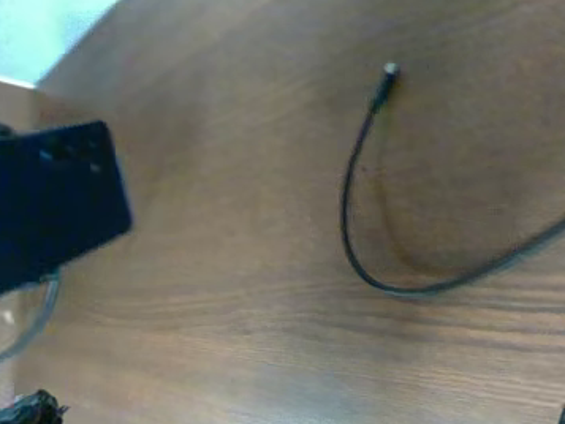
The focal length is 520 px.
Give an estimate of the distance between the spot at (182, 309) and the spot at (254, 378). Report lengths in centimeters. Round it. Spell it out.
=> Twelve centimetres
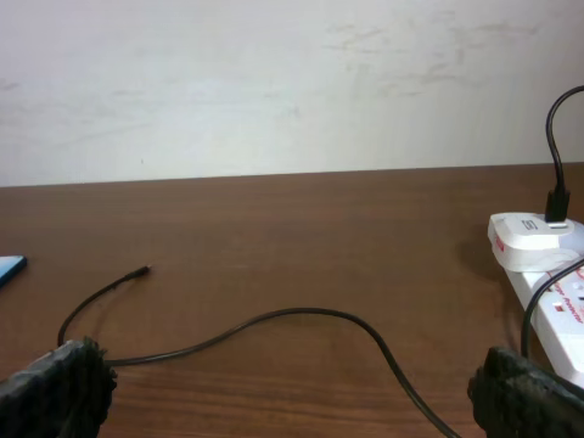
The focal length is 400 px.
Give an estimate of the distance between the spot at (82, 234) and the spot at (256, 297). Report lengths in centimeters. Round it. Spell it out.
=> Thirty centimetres
